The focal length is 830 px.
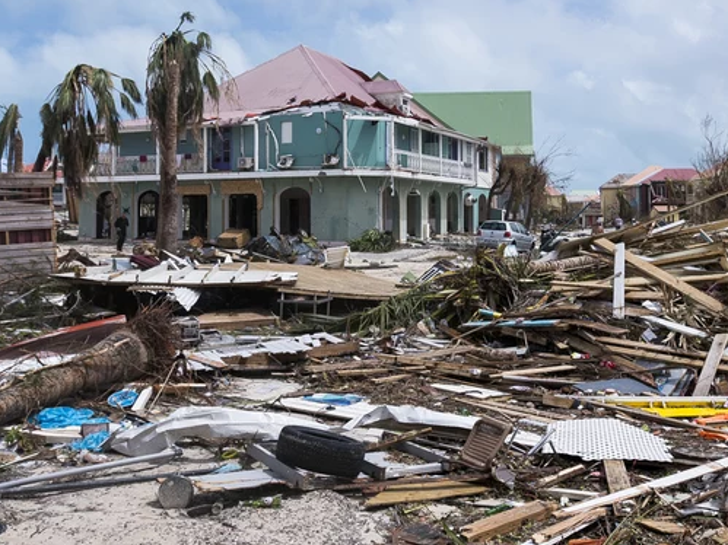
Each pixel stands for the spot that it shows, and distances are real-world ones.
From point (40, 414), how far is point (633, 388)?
5335 mm

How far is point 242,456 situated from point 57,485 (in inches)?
48.2

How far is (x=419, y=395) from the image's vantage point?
25.9ft

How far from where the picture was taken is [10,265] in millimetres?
13573

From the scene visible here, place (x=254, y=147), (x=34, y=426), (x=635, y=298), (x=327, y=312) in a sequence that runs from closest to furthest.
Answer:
(x=34, y=426)
(x=635, y=298)
(x=327, y=312)
(x=254, y=147)

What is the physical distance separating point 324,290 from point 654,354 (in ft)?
19.4

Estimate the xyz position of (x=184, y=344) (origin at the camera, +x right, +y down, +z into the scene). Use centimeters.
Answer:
(-218, 86, 1046)

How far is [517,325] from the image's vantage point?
32.3 ft

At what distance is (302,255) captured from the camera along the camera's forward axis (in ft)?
76.2

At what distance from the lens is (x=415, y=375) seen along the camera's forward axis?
864 centimetres

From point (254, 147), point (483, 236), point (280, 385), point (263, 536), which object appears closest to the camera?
point (263, 536)

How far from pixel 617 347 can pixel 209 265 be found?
9.00 m

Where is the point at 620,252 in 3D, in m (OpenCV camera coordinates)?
(3.52, -0.27, 11.05)

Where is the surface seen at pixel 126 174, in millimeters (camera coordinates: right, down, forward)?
(-10216, -4330, 36465)

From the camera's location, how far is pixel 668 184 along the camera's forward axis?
27.2m

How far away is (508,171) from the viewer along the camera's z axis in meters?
44.2

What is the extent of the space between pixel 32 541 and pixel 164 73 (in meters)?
17.1

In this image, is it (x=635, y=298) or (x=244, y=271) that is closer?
(x=635, y=298)

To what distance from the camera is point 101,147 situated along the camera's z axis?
38727 mm

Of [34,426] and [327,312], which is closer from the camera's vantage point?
[34,426]

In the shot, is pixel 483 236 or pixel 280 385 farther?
pixel 483 236

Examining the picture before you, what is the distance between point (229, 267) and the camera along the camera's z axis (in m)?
14.4

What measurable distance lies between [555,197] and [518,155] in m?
12.2
